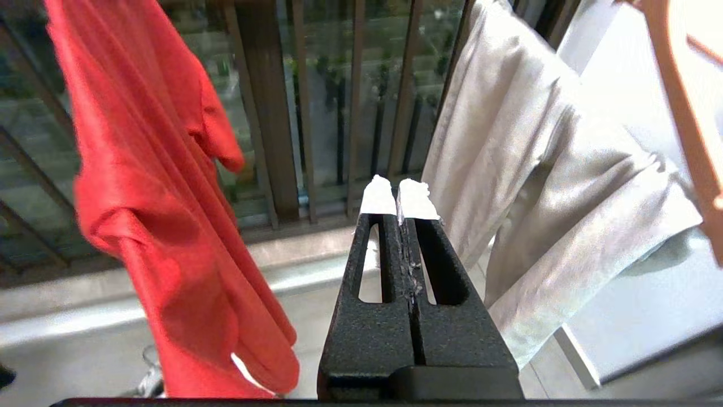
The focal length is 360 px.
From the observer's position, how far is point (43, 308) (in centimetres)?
102.8

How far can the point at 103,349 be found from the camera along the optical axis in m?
1.159

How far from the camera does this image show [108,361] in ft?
3.741

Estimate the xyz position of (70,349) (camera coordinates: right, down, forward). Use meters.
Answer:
(-0.939, 0.467, 1.153)

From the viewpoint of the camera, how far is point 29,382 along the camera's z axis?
3.590 ft

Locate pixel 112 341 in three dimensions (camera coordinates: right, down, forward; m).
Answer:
(-0.822, 0.449, 1.174)

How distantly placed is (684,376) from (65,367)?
191.6 cm

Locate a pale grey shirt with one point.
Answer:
(536, 198)

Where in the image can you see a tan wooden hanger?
[677,96]

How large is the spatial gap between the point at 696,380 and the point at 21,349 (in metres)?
2.100

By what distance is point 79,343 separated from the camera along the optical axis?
1.165m

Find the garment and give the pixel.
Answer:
[140,170]

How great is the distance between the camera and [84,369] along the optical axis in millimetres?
1123

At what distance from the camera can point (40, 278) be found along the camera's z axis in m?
1.054

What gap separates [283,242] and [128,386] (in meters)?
0.633

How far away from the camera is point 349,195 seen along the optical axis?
119.9 cm

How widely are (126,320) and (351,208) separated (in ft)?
2.763
